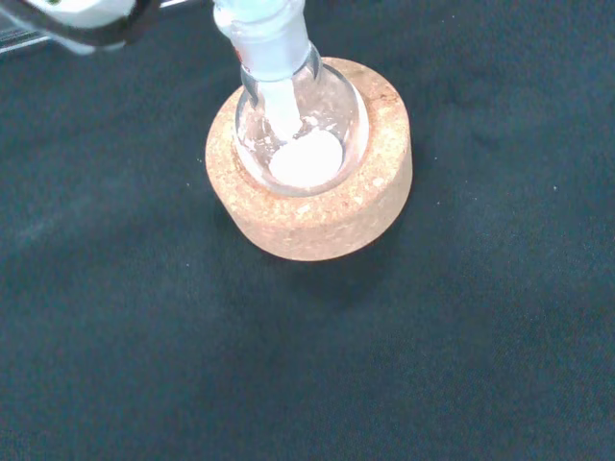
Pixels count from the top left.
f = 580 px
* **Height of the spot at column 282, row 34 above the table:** 0.086 m
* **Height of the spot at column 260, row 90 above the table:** 0.065 m
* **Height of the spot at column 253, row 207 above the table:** 0.029 m
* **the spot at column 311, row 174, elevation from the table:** 0.033 m
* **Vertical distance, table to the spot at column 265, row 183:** 0.031 m
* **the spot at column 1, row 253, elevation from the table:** 0.000 m
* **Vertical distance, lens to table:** 0.205 m
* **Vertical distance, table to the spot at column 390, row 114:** 0.030 m
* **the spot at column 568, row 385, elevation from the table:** 0.000 m
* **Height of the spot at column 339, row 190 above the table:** 0.029 m
